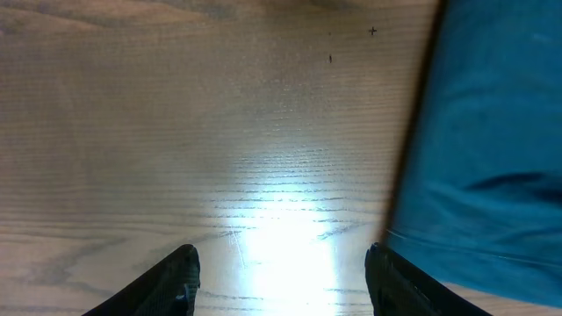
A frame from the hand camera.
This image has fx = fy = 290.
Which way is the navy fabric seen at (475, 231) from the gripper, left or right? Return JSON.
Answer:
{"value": "right"}
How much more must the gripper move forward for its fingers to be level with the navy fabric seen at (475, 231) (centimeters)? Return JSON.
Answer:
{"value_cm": 12.8}
